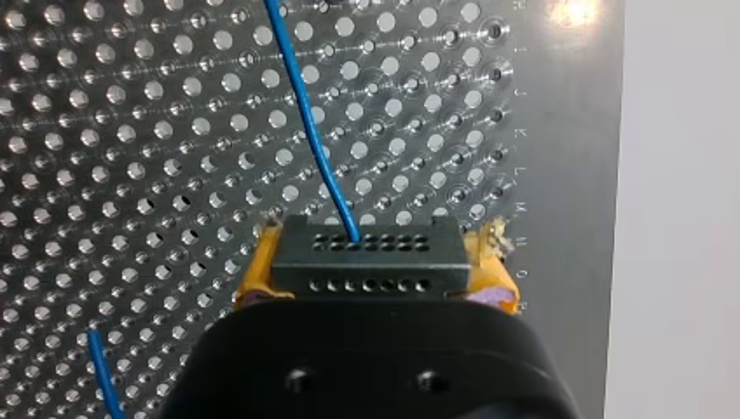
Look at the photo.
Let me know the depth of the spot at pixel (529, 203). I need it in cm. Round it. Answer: The depth is 28 centimeters.
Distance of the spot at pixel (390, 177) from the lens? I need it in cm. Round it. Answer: I'd estimate 28 centimeters.
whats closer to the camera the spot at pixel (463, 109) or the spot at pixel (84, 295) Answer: The spot at pixel (463, 109) sits closer.
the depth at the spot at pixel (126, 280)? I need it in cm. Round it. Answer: Close to 31 centimeters.
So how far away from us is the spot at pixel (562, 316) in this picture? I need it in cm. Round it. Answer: 31 centimeters from the camera.
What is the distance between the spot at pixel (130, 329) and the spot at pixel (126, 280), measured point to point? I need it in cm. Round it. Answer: Roughly 3 centimeters.
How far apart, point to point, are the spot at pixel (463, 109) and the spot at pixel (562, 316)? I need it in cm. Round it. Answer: My estimate is 14 centimeters.
